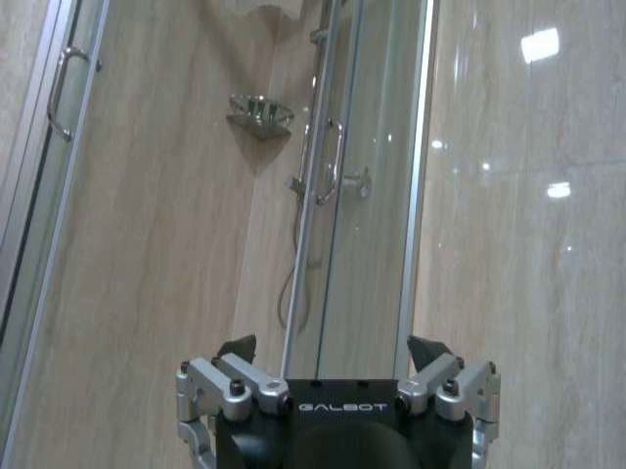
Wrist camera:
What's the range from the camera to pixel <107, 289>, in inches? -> 43.6 in or so.
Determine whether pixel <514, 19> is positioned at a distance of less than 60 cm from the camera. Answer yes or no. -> No.
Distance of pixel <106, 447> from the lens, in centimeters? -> It's roughly 110.6 cm from the lens.
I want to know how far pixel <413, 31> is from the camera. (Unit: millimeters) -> Approximately 1103 mm.
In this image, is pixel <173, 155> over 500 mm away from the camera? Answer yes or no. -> Yes.
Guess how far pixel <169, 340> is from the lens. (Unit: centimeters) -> Close to 127.0 cm.
